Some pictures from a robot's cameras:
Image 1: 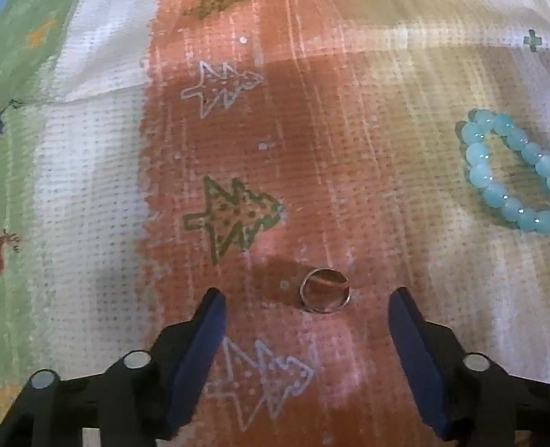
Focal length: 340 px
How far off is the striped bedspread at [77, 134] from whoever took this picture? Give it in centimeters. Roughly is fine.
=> 15
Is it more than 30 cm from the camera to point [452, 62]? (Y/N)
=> N
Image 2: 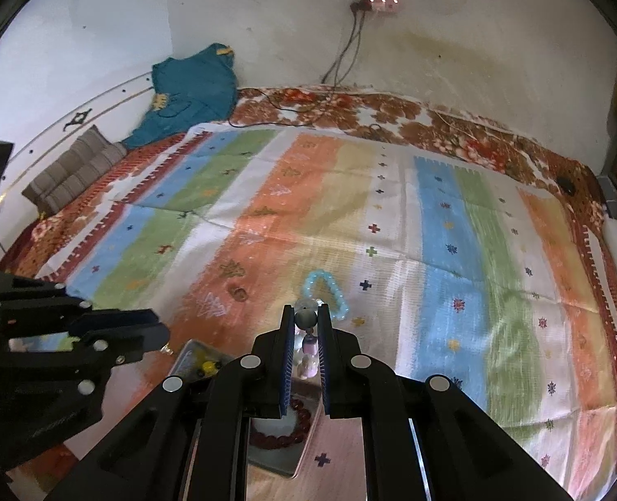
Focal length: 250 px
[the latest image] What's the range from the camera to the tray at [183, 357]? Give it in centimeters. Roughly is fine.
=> 21
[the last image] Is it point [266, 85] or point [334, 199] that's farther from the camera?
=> point [266, 85]
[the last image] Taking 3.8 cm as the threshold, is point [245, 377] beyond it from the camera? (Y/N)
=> Y
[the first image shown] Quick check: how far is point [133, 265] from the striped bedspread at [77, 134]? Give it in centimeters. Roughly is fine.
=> 8
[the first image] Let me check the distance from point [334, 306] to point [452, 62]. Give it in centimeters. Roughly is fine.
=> 14
